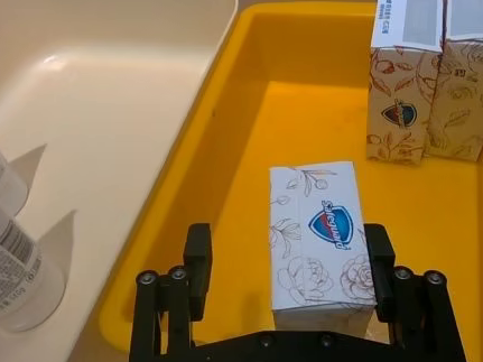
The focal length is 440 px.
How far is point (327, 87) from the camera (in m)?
0.35
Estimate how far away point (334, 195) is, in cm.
16.5
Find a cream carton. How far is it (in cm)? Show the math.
Location: (317, 242)
Edge pixels: (270, 253), (365, 248)
Apparent span = √((365 − 270)² + (253 − 248)²) = 95 px
Actual span ≈ 3.3 cm
Depth = focal length × actual span ÷ apparent span = 440 × 3.3 ÷ 95 = 15.3 cm
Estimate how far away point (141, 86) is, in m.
0.39
